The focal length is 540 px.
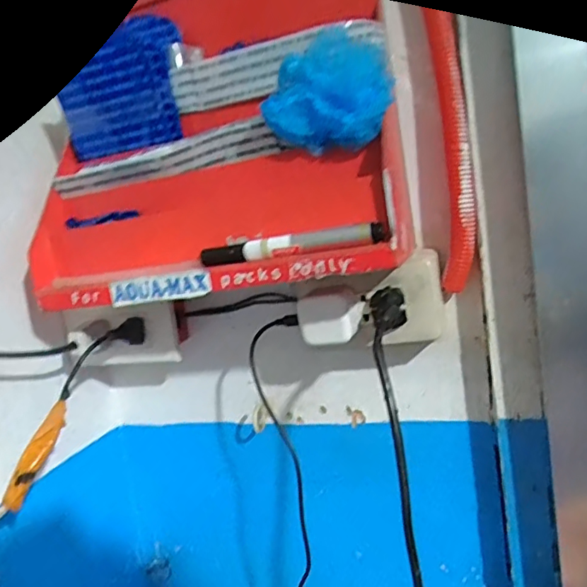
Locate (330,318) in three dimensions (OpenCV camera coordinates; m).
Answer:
(0.031, 0.021, 0.442)

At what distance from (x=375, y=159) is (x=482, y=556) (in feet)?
1.294

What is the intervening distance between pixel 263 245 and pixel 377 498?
11.48 inches

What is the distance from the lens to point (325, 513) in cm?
55.0

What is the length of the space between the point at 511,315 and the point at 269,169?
23.1cm

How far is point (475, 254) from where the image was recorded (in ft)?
1.462

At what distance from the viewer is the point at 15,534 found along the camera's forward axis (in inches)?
18.57

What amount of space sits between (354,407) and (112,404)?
0.908 feet

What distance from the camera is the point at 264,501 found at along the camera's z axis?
22.55 inches

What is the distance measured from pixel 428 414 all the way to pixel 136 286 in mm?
291

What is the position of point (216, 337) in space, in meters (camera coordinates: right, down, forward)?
(-0.080, 0.046, 0.561)

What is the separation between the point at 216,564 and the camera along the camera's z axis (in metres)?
0.605

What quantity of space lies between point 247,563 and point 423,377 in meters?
0.294

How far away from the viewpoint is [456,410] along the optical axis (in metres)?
0.496

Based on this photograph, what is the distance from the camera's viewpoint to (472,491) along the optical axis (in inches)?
20.14

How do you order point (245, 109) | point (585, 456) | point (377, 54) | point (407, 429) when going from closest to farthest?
point (377, 54) → point (245, 109) → point (407, 429) → point (585, 456)

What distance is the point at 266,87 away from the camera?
0.453 meters

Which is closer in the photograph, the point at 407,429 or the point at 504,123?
the point at 504,123

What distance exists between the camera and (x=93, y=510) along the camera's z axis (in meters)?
0.571

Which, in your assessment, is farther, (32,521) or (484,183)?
(32,521)

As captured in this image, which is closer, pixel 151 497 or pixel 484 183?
pixel 484 183

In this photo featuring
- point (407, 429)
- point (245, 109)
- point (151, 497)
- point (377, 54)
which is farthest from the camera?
point (151, 497)

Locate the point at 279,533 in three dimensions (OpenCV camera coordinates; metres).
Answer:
(-0.015, 0.257, 0.573)
